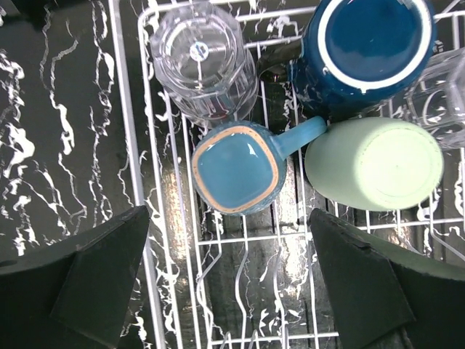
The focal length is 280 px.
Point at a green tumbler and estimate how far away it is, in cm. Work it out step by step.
Pixel: (373, 163)
Endpoints: (374, 117), (374, 210)
Size in pixels = 210 - 117 = 93 px
True size ≈ 6.0 cm
Depth = focal length · true size / size in pixels = 280 · 6.0 / 93 = 18.1 cm
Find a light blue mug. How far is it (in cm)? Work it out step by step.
Pixel: (237, 163)
Endpoints: (257, 124), (262, 208)
Size in pixels = √((262 - 257)² + (208 - 124)²) = 84 px
True size ≈ 5.5 cm
Depth = focal length · true size / size in pixels = 280 · 5.5 / 84 = 18.3 cm
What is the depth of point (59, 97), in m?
0.298
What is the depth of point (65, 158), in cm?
30.4
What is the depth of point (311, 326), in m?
0.313
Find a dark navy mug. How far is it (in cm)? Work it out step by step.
Pixel: (362, 50)
Endpoints: (260, 58), (429, 58)
Size in pixels = 429 - 260 = 169 px
True size ≈ 11.5 cm
Depth = focal length · true size / size in pixels = 280 · 11.5 / 169 = 19.1 cm
